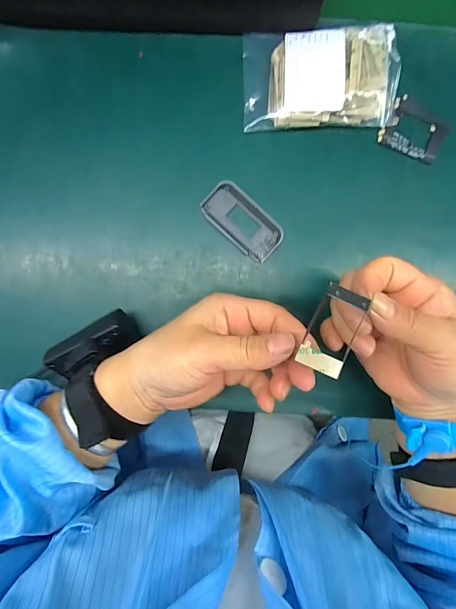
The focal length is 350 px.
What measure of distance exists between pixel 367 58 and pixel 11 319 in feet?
1.268

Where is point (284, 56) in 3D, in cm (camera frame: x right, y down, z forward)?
(4.8, -21.2, 29.6)

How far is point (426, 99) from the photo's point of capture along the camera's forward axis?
31.5cm

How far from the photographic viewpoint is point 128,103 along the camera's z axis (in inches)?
12.32

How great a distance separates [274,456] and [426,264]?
0.808 ft

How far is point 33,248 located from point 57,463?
0.630 ft

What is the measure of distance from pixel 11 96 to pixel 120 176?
116 mm

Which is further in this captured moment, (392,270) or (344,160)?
(344,160)

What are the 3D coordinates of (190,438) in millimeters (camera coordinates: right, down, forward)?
(-41, 147, 380)

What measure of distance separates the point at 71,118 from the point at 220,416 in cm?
33.9

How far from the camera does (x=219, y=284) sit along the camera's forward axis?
0.317m

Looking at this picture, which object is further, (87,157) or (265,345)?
(87,157)

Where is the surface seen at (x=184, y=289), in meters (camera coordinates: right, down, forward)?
(-0.040, -0.013, 0.318)

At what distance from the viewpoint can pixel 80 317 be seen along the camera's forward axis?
312 mm

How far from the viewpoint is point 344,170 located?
311 mm

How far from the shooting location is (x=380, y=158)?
313 mm

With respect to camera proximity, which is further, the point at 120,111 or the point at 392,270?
the point at 120,111

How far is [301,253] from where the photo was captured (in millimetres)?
321

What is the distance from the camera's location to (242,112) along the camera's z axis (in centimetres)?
30.9

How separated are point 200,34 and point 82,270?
23.5cm

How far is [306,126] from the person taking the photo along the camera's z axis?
306 mm
